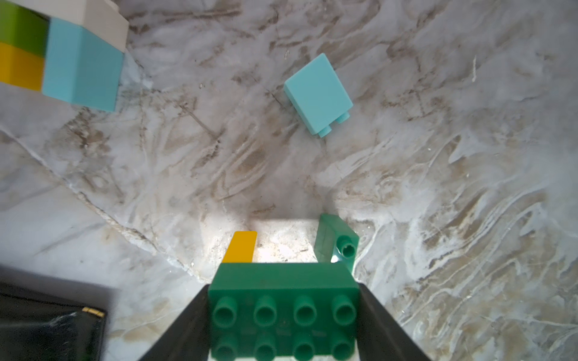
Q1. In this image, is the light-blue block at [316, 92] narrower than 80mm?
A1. yes

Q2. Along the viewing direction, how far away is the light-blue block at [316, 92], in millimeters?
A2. 135mm

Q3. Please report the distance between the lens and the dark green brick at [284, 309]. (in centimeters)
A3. 7.8cm

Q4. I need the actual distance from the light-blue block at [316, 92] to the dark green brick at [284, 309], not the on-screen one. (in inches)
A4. 4.6in

